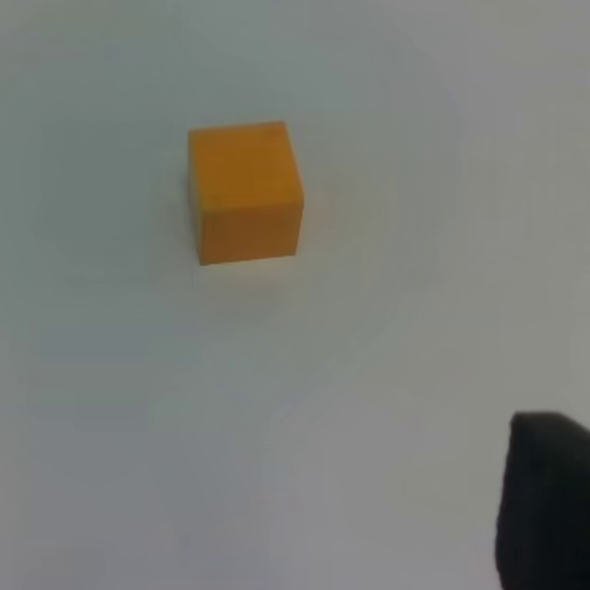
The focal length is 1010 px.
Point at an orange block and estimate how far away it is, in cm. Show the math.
Pixel: (241, 166)
Edges: (239, 125), (254, 258)
Span in pixels = sqrt((254 - 239)^2 + (258 - 125)^2) = 134 px
True span: about 5.4 cm
Depth = focal length * true span / span in pixels = 1010 * 5.4 / 134 = 40.7 cm
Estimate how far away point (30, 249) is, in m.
0.418
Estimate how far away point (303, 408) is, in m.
0.375
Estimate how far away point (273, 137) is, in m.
0.397
